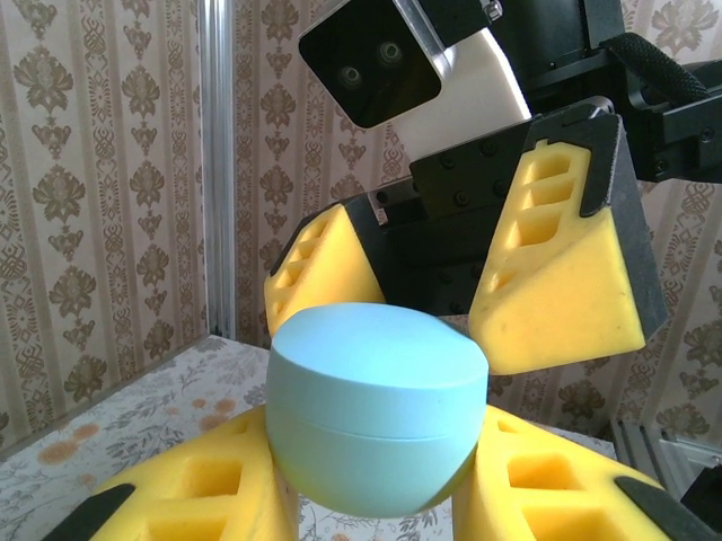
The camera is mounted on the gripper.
closer one (the point at 106,40, the closed light-blue charging case seen at 378,417)	the closed light-blue charging case seen at 378,417
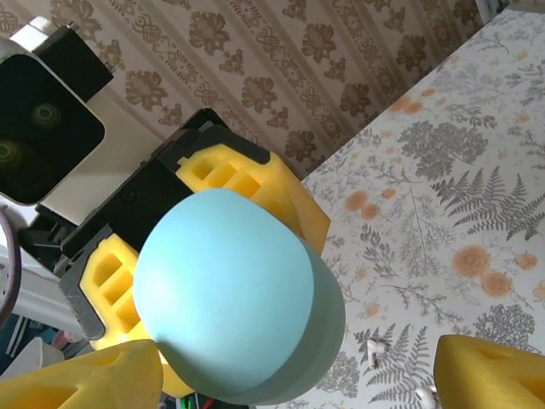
closer one (the point at 31,301, the case seen at 235,296)	the case seen at 235,296
